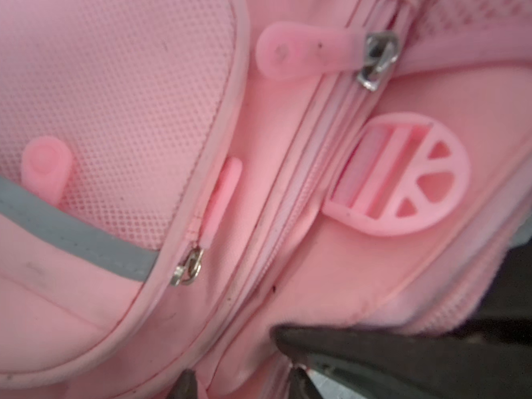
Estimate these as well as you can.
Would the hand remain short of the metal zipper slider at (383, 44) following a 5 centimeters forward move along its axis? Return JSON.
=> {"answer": false}
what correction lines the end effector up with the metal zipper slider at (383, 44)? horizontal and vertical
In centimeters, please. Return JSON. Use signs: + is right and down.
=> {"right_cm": 3.9, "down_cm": -9.7}
